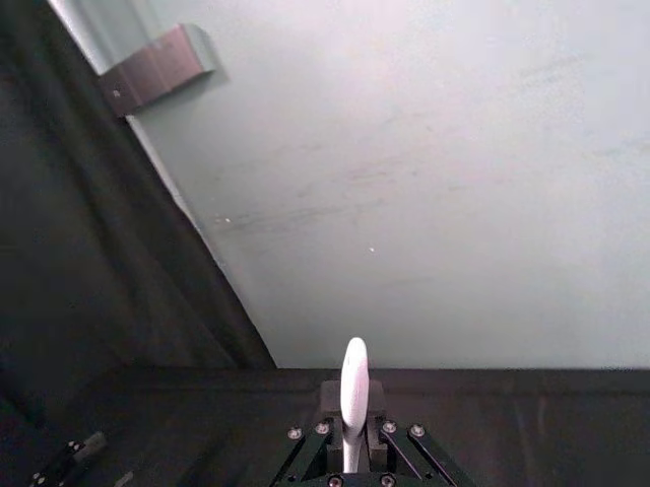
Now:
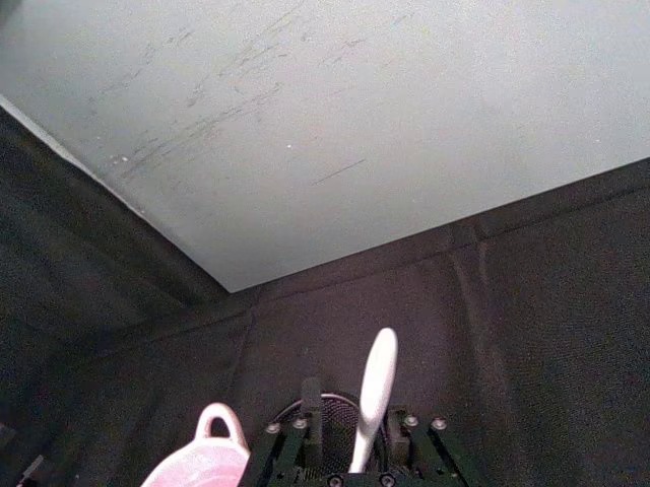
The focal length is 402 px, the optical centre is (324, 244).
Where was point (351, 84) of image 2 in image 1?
[442, 217]
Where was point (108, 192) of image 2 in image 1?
[202, 242]
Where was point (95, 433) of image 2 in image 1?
[149, 462]
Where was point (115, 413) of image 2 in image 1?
[171, 448]
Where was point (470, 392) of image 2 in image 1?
out of view
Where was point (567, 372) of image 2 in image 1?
out of view
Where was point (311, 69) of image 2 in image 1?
[411, 197]
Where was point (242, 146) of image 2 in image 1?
[331, 239]
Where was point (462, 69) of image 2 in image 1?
[541, 231]
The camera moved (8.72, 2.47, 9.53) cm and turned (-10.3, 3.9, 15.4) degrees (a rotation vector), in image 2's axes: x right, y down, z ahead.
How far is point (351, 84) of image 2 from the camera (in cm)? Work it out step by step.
Same point in image 1: (442, 217)
Lens distortion: small
With the camera's turn undone = (442, 217) rotated by (10.3, -3.9, -15.4) degrees = (395, 117)
Disparity in x = 395 − 351 = 44 px
Pixels from centre = 395 − 324 = 71 px
Depth = (focal length × move right − pixels from centre × move ahead) / disparity = (402 × 8.72 − 71 × 9.53) / 44 = (3505.44 − 676.63) / 44 = 2828.81 / 44 = 64.3 cm
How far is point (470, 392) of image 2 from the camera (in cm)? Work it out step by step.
Same point in image 1: out of view, so can't triangulate
Depth ≈ 29.3 cm
